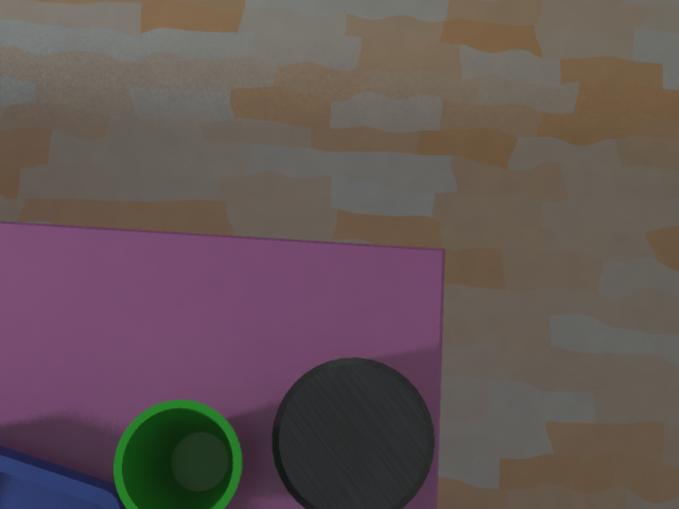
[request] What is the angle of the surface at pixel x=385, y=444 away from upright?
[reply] ~90 deg
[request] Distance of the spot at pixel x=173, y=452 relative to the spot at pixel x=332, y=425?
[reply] ~9.5 cm
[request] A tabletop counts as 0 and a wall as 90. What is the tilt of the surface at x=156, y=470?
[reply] ~77 deg
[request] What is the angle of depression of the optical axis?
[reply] ~76 deg
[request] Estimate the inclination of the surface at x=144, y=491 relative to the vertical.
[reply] ~9 deg
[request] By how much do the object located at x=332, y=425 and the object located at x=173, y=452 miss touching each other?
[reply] ~1.6 cm
